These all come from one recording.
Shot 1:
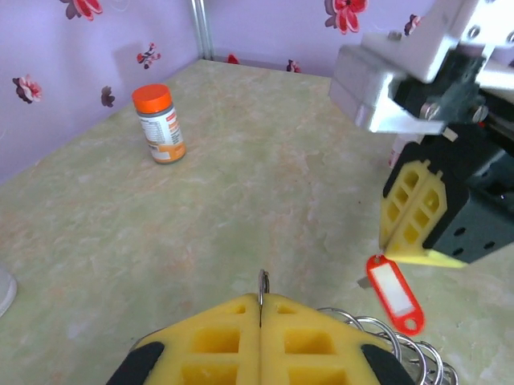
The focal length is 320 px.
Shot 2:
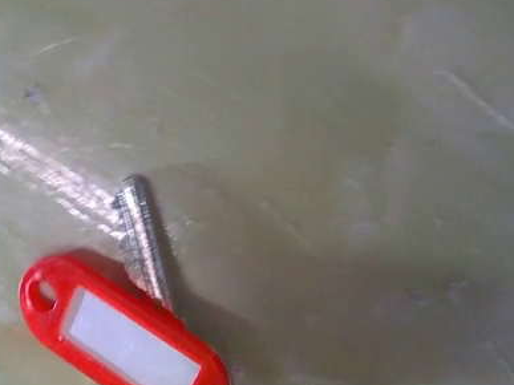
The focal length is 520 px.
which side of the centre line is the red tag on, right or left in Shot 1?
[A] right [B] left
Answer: A
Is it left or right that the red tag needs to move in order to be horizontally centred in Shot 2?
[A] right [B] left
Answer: A
